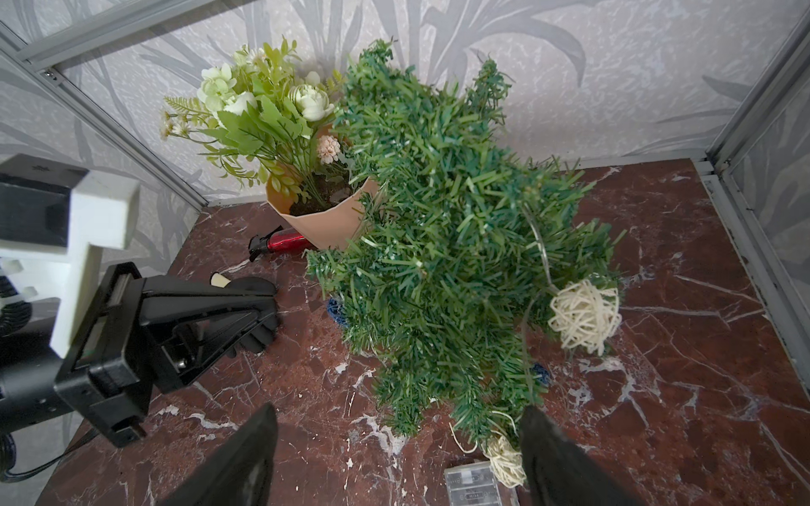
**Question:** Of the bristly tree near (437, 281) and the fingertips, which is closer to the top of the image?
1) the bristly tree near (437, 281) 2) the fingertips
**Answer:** 1

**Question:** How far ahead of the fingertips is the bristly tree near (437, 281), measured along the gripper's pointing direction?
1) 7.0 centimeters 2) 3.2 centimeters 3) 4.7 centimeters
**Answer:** 1

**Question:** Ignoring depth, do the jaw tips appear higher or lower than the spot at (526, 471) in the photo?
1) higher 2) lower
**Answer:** 1

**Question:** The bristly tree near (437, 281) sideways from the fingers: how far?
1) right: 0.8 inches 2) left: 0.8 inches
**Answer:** 1

